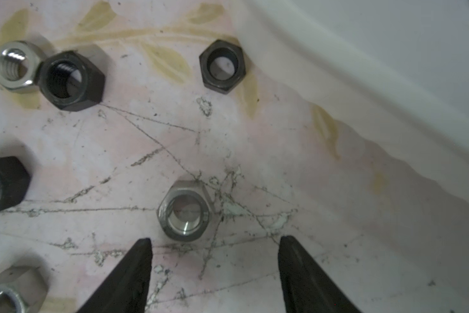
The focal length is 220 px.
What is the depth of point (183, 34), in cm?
11.1
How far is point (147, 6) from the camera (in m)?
0.11
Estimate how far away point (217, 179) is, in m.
0.11
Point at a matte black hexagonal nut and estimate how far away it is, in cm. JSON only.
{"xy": [70, 80], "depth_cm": 11.0}
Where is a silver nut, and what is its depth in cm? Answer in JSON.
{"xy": [11, 297], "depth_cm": 9.8}
